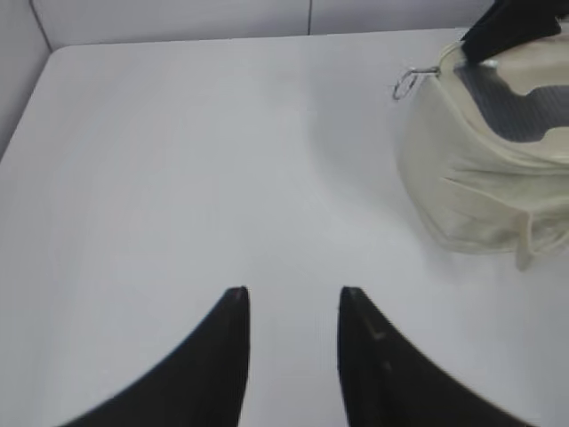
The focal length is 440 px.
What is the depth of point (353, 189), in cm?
47.0
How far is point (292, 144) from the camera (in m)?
0.514
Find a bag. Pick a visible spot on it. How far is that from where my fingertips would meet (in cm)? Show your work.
Where the fingertips would meet: pixel (294, 328), depth ≈ 12.0 cm
Bag: pixel (480, 178), depth ≈ 35.6 cm
Ahead = object depth − fingertip depth = 35.6 − 12.0 = 23.6 cm
Right of the fingertips ≈ 15.6 cm
Down from the fingertips ≈ -5.2 cm
Total distance = √(ahead² + right² + down²) = √(23.6² + 15.6² + (-5.2)²) = 28.8 cm
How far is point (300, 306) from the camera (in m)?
0.385
